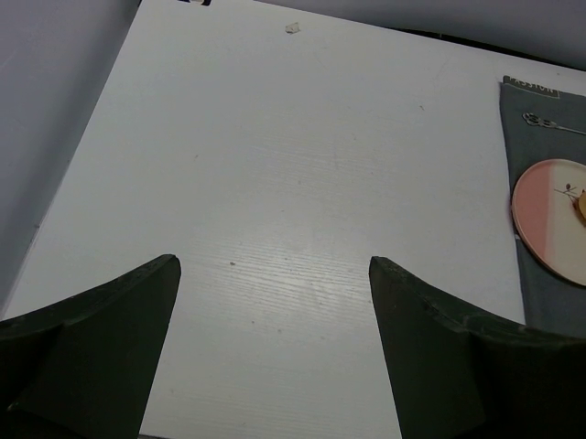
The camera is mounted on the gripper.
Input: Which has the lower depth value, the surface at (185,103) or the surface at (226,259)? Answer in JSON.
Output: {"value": "surface at (226,259)"}
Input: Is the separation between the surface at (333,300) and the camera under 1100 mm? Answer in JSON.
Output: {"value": true}
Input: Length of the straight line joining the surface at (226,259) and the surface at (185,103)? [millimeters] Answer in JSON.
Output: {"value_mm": 259}
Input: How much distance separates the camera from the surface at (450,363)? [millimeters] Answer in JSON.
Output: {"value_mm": 77}
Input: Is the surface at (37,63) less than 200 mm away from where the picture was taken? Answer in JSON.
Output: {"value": false}
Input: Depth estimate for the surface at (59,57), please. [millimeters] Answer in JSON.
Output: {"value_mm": 489}
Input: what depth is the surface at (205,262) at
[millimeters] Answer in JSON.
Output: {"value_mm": 469}
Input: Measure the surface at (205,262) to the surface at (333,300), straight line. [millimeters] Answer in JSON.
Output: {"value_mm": 174}
